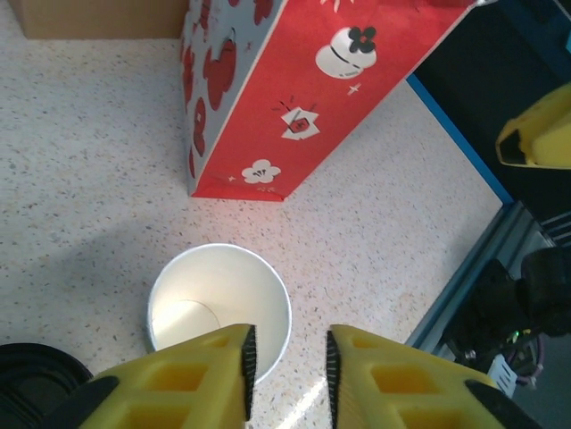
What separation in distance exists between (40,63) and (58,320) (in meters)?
0.249

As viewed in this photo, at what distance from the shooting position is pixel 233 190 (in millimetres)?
353

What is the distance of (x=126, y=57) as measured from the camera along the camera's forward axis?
38.6 cm

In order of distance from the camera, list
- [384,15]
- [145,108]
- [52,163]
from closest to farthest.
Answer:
[384,15] < [52,163] < [145,108]

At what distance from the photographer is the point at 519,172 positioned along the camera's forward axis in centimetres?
66.3

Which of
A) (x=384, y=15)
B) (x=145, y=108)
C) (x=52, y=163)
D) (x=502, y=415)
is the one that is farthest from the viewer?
(x=145, y=108)

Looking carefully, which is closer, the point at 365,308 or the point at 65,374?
the point at 65,374

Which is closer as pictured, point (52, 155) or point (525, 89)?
point (52, 155)

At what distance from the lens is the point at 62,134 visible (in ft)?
1.035

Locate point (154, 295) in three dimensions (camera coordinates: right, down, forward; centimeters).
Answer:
(-7.3, 4.5, 19.3)

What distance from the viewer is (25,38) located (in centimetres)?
33.9

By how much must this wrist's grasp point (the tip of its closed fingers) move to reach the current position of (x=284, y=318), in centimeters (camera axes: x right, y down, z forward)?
(-0.2, 3.3, 13.2)

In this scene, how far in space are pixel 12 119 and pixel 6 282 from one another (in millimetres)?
147

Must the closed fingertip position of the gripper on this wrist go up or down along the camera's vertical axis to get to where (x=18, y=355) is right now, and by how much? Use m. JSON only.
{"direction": "down", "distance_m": 0.045}

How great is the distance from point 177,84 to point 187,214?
0.168 metres

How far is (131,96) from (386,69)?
26.9 cm

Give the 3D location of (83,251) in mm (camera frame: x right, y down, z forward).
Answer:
(-166, 31, 283)

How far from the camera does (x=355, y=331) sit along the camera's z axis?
0.084 meters

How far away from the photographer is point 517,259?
0.585 metres

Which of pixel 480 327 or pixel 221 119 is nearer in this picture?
pixel 221 119

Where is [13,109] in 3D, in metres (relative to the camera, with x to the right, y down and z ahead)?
(-0.241, -0.093, 0.305)

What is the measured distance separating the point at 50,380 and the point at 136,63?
0.327 metres

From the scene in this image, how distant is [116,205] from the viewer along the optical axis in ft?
1.023

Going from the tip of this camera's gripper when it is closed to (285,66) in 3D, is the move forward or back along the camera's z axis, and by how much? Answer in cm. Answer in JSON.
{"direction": "forward", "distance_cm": 12.6}

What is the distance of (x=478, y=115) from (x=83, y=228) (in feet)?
2.286

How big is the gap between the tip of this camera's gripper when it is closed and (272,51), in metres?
0.173

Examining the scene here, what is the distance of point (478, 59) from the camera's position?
634 mm
